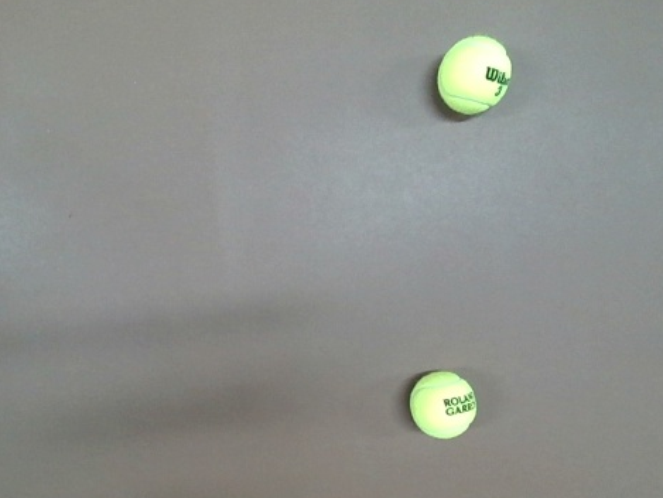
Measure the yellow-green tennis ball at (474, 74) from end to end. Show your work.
Actual size ≈ 6.4 cm
Edge pixels: (440, 91), (507, 58)
Apparent size = √((507 - 440)² + (91 - 58)²) = 75 px
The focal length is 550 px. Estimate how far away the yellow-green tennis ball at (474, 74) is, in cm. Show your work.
Depth = focal length · actual size / apparent size = 550 · 6.4 / 75 = 46.9 cm
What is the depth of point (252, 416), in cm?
60.7
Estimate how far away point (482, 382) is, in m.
0.60
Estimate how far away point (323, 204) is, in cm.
56.8
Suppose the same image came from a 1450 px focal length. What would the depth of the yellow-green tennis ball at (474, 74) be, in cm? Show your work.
Depth = focal length · actual size / apparent size = 1450 · 6.4 / 75 = 123.7 cm
